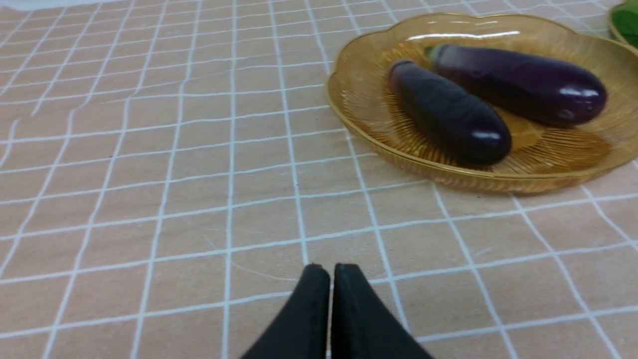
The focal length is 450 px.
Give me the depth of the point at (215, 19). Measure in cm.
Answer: ~58.4 cm
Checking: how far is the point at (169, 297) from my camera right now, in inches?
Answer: ~10.2 in
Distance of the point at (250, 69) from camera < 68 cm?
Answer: Yep
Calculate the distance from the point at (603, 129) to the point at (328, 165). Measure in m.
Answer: ~0.208 m
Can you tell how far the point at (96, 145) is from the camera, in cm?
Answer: ~37.5 cm
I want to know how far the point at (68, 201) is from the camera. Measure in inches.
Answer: ~12.9 in
